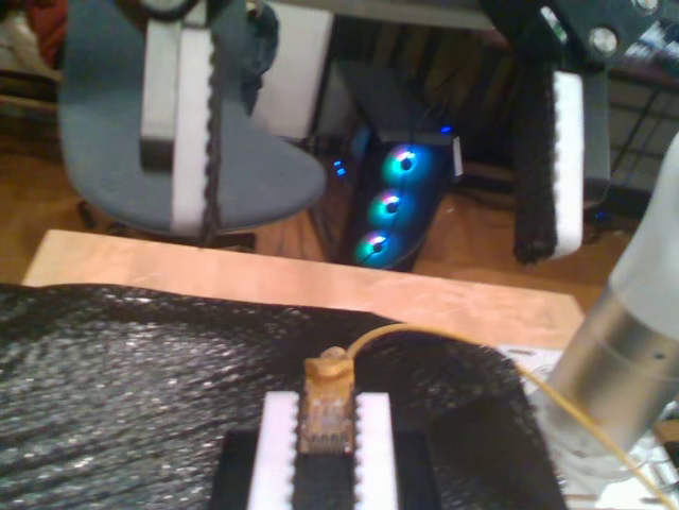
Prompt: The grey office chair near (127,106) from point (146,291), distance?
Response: roughly 98.9 cm

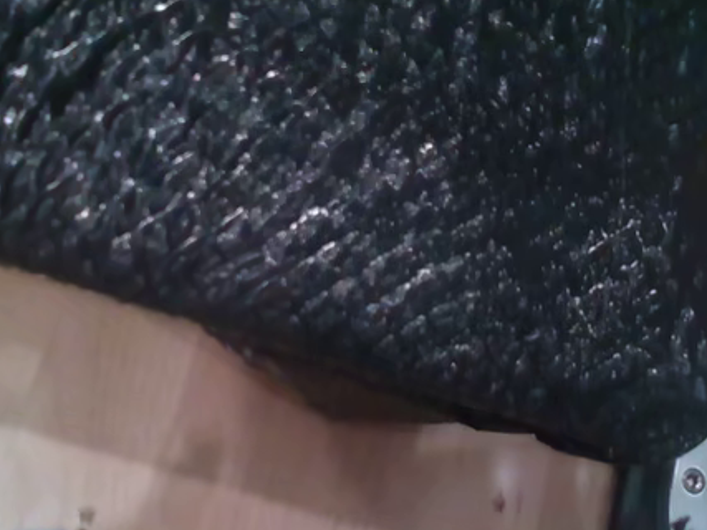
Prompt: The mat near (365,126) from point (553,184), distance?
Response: roughly 5.1 cm

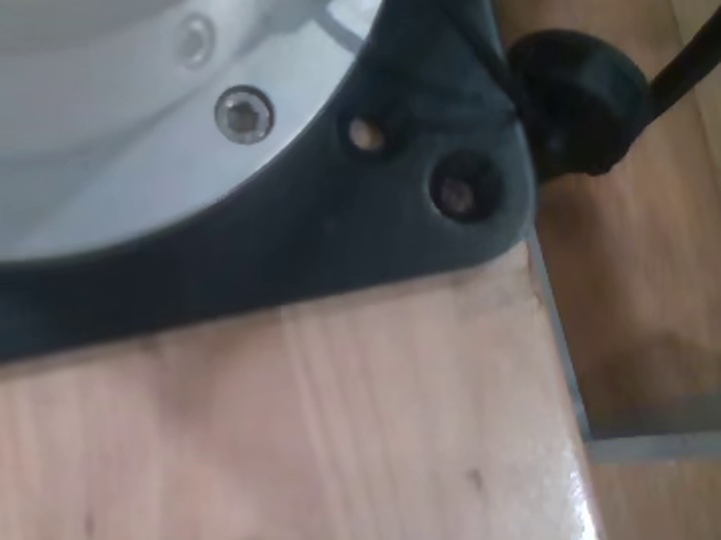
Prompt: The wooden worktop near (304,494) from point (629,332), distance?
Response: roughly 97.0 cm

